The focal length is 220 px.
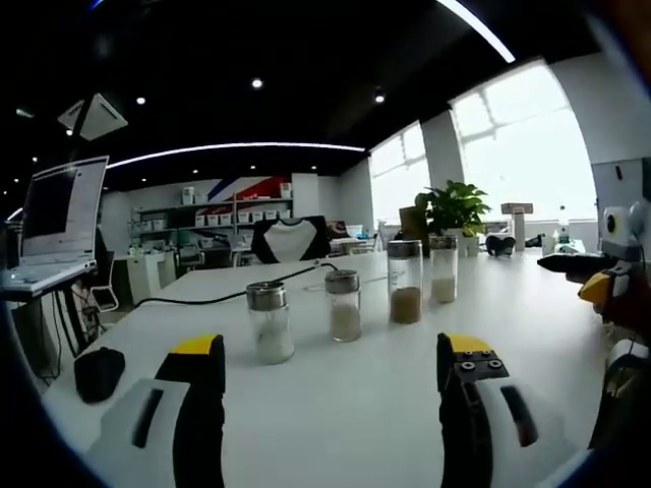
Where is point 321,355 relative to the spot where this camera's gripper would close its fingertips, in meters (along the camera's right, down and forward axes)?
(-0.010, 0.080, 0.101)

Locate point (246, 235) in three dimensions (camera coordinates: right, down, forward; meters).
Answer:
(-1.965, -0.180, 4.605)

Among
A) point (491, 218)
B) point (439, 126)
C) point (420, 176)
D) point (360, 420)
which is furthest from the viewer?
point (420, 176)

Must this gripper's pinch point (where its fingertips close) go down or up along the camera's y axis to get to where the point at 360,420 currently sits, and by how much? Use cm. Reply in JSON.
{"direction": "down", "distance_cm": 8.3}

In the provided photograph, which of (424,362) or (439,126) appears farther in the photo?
(439,126)

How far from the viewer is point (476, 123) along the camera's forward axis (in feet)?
6.299

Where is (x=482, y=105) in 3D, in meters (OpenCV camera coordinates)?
(1.862, -1.715, 1.740)

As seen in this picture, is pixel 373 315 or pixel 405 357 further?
pixel 373 315

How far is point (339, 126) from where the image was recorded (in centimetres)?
357.4

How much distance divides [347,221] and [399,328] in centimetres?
515.9

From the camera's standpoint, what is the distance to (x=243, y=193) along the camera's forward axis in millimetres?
4726

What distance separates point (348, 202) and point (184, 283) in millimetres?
4879

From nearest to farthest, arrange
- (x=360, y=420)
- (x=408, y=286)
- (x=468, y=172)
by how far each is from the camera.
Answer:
1. (x=360, y=420)
2. (x=408, y=286)
3. (x=468, y=172)

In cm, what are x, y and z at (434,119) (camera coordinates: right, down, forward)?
(150.4, -182.5, 250.7)

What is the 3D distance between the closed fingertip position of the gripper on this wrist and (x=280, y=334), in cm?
11.0

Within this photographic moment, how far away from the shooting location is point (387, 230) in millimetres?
1907

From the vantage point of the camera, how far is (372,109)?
3.003m

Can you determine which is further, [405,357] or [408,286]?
[408,286]

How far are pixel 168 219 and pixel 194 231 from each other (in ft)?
4.734

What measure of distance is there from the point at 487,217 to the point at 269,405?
8.980 feet

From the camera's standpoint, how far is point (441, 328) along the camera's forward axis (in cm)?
25.3

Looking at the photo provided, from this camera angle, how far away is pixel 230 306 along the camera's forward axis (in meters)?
0.403

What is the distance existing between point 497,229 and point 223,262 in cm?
481.3

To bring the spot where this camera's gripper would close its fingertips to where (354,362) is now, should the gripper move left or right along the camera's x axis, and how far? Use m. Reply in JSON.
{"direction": "right", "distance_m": 0.026}

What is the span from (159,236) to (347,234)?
4.196 m

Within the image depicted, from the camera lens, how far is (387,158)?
3.812 meters

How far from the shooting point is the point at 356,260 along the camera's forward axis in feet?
3.268
